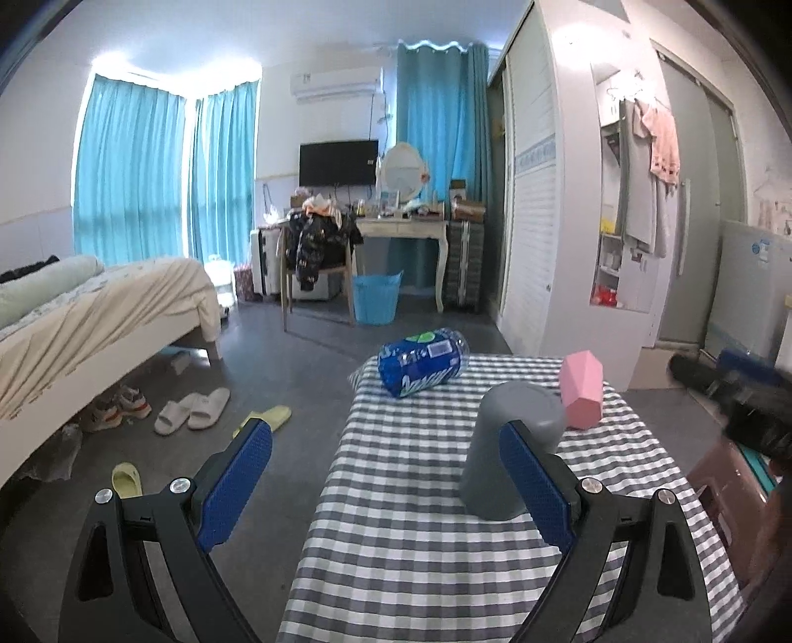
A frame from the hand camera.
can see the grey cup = Yes.
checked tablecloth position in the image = (421, 520)
